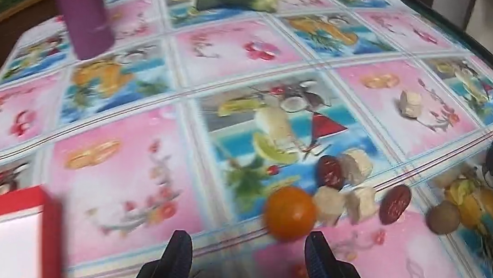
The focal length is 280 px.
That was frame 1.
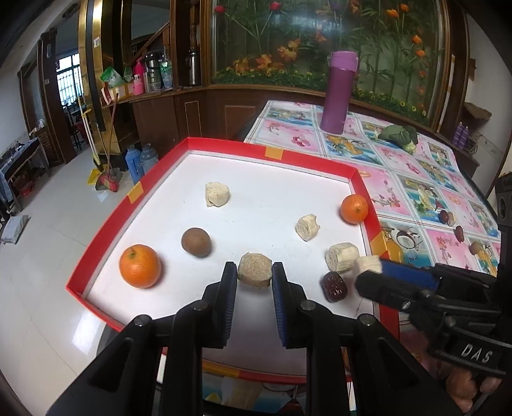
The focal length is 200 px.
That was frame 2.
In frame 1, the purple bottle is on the left.
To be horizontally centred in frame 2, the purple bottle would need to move left.
